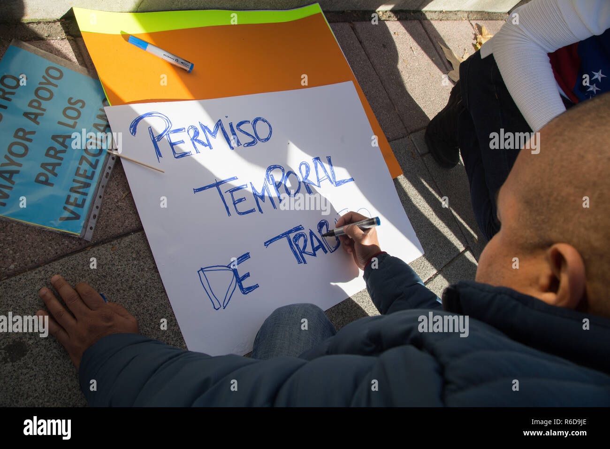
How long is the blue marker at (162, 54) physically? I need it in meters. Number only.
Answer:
0.126
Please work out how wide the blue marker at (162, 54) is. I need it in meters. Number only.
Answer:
0.015
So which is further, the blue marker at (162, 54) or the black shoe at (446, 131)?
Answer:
black shoe
